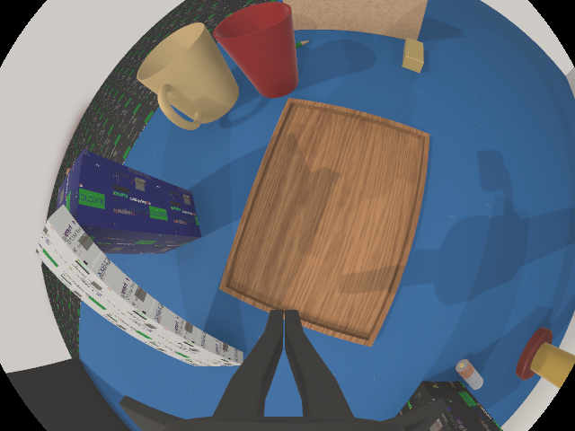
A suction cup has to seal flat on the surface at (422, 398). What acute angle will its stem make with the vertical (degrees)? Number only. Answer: 90
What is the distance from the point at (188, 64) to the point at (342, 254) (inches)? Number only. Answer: 9.3
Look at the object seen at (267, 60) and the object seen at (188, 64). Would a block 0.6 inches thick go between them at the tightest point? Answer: No
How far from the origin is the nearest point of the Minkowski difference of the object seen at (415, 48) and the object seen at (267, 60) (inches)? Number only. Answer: 5.7
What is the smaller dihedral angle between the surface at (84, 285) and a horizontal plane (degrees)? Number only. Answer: 46
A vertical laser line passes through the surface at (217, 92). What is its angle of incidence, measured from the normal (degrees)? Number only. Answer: 86
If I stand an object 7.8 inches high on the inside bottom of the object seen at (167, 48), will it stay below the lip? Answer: No
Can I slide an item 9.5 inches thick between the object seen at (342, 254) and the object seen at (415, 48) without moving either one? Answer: No
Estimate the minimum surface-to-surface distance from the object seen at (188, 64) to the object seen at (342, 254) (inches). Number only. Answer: 3.0
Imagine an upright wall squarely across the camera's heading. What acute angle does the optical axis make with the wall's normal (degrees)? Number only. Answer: 75
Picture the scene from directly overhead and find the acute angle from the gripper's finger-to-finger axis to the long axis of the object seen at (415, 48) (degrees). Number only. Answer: 69
